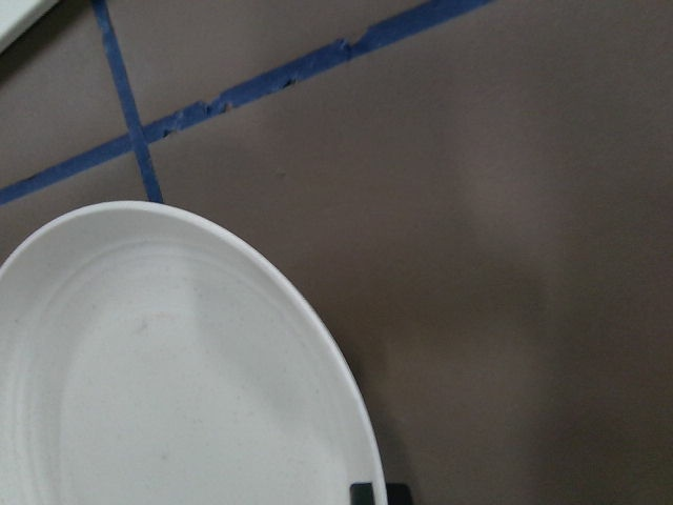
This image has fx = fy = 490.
How far into the scene is the point at (326, 450), counting from the camera? A rough figure will do. Answer: about 178 millimeters
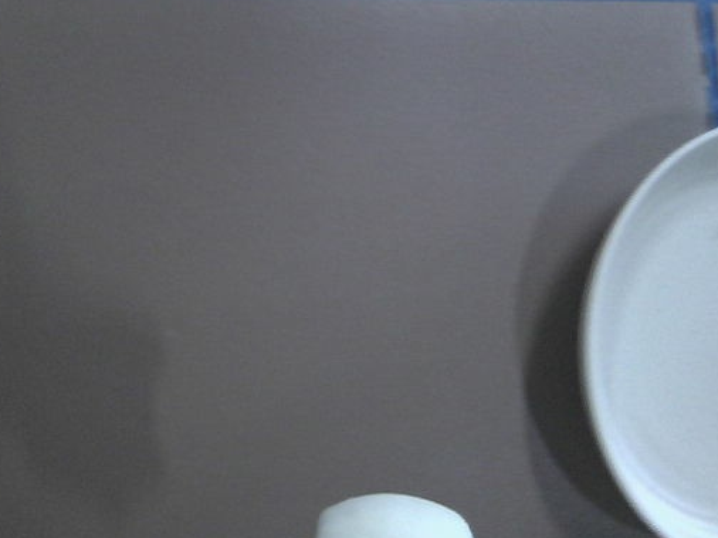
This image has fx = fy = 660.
How far into the scene is the point at (126, 36), counting from the camera? A rough figure will do. Answer: about 253 millimeters
